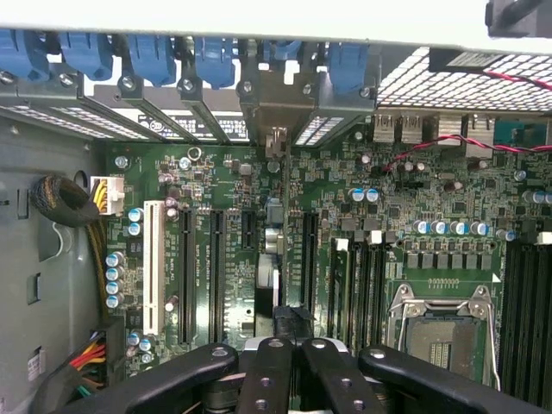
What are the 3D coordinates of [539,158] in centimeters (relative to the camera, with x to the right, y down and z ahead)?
(18.4, -3.7, 23.4)

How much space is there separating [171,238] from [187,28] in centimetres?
16.8

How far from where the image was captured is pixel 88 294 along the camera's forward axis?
216 millimetres

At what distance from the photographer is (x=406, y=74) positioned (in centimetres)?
14.0

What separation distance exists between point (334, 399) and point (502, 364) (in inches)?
9.08

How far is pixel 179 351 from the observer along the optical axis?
0.230 m

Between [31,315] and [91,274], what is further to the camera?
[91,274]

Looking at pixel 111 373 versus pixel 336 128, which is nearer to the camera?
pixel 336 128

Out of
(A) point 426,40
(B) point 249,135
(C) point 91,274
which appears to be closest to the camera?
(A) point 426,40

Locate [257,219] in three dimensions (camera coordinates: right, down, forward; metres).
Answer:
(-0.012, 0.006, 0.227)

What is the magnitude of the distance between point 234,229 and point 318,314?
0.268 ft

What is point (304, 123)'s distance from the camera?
0.145 meters

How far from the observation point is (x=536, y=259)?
23.4 centimetres

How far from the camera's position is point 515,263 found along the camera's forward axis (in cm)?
23.4

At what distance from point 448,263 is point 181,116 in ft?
0.643

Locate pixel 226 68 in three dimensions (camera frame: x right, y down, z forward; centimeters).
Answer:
(-1.5, -4.5, 10.6)

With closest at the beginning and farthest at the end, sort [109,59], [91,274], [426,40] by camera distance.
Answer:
[426,40] → [109,59] → [91,274]

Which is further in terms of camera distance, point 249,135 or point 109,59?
point 249,135

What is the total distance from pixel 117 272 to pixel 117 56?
0.497ft

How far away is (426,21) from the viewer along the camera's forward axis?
0.077m

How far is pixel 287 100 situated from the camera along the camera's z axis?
116 millimetres

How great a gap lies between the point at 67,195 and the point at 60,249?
31 mm

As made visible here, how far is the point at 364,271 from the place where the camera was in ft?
0.756
